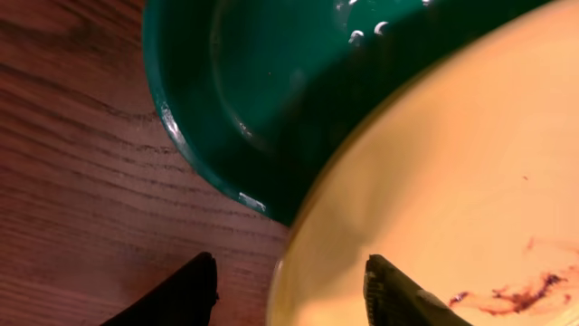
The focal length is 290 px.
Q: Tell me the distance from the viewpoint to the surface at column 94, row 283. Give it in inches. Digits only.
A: 5.2
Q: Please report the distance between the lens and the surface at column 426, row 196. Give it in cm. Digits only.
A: 9.7
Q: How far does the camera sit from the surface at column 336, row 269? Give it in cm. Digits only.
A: 10.7
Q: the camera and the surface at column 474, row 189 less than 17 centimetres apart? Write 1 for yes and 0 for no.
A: 1
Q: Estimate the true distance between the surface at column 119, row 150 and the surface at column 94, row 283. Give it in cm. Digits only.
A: 7.5
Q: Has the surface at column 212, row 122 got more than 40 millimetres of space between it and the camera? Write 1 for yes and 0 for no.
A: 1
